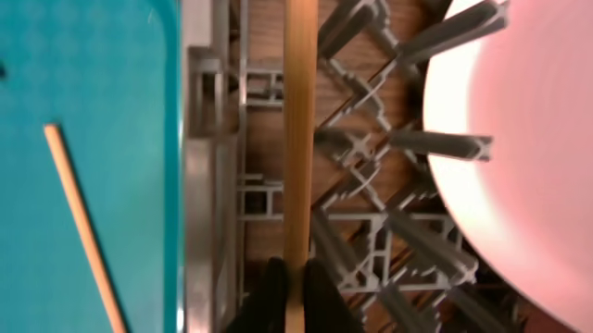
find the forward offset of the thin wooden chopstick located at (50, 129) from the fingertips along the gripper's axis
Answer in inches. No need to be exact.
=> 4 inches
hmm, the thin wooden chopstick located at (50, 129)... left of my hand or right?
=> Left
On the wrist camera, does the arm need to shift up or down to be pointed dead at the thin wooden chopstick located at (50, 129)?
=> Up
